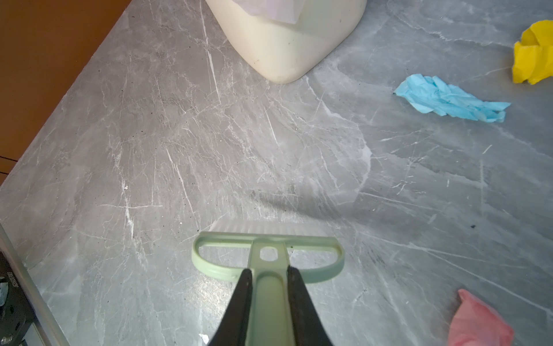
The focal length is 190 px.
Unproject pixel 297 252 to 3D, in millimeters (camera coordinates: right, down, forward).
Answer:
(30, 87, 210)

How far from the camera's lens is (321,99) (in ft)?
0.861

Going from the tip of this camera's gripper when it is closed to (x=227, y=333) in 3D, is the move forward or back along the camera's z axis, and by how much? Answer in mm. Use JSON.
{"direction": "back", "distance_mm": 41}

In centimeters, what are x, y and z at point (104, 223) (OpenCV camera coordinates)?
(-26.9, 8.7, 31.6)

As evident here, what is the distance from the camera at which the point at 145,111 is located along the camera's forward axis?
1.238 ft

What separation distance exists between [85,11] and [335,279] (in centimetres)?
83.4

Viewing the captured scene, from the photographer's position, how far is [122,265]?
27.8 cm

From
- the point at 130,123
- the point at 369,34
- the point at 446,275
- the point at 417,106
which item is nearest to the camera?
the point at 446,275

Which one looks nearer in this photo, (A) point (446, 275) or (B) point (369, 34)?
(A) point (446, 275)

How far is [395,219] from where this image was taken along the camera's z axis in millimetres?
192

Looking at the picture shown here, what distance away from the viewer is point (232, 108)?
0.308 metres

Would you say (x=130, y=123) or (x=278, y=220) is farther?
(x=130, y=123)

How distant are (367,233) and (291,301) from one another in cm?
15.8

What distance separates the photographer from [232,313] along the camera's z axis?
2.37 inches

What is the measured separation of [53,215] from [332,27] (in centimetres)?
56.2

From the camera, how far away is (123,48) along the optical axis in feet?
1.614

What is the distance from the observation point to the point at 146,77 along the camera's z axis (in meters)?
0.415

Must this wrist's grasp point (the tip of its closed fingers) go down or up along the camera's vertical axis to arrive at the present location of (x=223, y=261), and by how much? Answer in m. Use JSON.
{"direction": "down", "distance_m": 0.056}

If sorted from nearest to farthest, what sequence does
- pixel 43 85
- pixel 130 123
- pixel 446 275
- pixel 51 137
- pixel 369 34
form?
pixel 446 275
pixel 369 34
pixel 130 123
pixel 51 137
pixel 43 85

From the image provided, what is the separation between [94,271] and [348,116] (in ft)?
1.372

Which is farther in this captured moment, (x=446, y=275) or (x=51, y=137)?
(x=51, y=137)

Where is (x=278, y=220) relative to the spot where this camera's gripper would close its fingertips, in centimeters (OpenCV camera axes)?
(1.2, 0.8, 13.4)

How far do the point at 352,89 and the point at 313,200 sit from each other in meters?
0.146

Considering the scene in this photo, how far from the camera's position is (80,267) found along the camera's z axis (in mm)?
302

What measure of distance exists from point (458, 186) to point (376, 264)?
10.5cm

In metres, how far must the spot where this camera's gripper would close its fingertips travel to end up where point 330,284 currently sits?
0.129

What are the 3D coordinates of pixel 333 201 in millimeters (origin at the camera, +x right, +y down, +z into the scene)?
(71, 37, 216)
